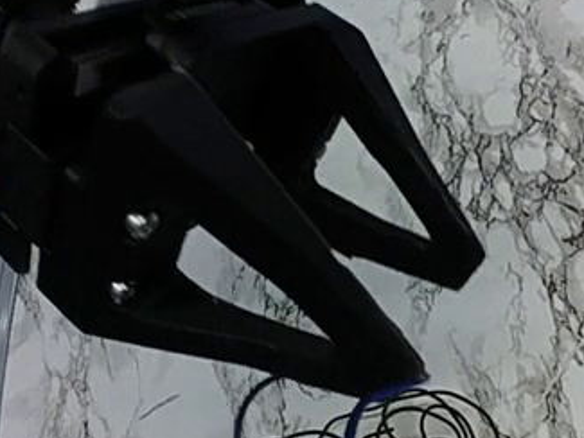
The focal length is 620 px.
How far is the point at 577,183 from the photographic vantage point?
0.345 meters

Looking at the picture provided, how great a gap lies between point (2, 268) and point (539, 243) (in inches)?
14.84

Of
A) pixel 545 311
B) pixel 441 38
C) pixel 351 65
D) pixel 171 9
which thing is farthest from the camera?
pixel 441 38

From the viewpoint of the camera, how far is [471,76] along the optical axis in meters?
0.412

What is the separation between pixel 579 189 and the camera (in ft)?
1.127

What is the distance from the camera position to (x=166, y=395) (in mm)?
347

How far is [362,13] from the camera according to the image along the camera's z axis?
1.562 ft

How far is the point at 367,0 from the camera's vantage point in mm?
483

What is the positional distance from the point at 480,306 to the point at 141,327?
0.758 feet

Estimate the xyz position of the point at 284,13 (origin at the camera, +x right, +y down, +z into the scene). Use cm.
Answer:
(-0.2, -5.5, 16.0)

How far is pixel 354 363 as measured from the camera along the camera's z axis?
12.8 cm

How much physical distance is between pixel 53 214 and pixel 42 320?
303 mm

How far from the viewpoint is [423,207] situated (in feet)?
0.536

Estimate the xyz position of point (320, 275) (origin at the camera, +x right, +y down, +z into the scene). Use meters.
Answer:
(0.005, 0.011, 0.119)

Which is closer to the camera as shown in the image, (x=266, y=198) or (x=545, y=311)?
(x=266, y=198)

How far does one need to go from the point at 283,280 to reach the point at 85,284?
4.8 centimetres

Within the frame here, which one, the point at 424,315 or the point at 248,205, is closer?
the point at 248,205

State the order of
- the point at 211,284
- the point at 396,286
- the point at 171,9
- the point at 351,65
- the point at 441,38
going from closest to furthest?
the point at 171,9 < the point at 351,65 < the point at 396,286 < the point at 211,284 < the point at 441,38

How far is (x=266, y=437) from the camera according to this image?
0.319 metres

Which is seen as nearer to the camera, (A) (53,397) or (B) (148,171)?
(B) (148,171)

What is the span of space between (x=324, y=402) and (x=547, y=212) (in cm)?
16.8

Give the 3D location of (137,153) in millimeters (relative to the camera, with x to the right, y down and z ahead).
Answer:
(-29, -12, 113)

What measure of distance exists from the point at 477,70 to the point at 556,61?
0.058 metres
